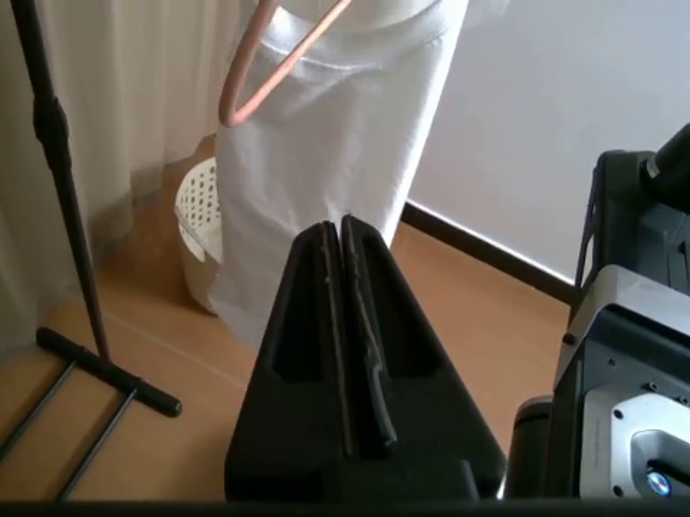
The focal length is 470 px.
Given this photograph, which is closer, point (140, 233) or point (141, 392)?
point (141, 392)

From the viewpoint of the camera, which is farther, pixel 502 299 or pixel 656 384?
pixel 502 299

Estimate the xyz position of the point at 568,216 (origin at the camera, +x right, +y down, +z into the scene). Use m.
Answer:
(0.698, -0.134, 1.541)

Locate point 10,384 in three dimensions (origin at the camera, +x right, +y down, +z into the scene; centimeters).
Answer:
(-78.4, 29.6, 101.8)

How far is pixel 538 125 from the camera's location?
1361 mm

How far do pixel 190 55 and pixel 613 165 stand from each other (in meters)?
1.047

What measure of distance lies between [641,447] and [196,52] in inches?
49.70

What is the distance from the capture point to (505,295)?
170.9cm

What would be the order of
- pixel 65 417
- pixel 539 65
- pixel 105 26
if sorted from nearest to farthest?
pixel 105 26, pixel 65 417, pixel 539 65

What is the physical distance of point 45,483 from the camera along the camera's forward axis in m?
0.943

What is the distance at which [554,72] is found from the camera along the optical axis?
4.111 ft

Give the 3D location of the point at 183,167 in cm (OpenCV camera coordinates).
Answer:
(-55.5, -31.2, 154.9)

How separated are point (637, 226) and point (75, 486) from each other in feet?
3.711

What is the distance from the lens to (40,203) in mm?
891

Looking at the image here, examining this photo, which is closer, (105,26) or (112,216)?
(105,26)

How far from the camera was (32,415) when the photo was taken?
0.995m

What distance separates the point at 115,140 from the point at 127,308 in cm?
49.1

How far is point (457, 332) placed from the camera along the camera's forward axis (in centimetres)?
156.1

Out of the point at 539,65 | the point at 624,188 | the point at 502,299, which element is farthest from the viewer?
the point at 502,299

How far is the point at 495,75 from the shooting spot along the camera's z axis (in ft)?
4.274

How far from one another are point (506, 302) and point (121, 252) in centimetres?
128.7

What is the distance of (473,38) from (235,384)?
1.108 meters

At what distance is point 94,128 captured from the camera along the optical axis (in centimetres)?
88.2
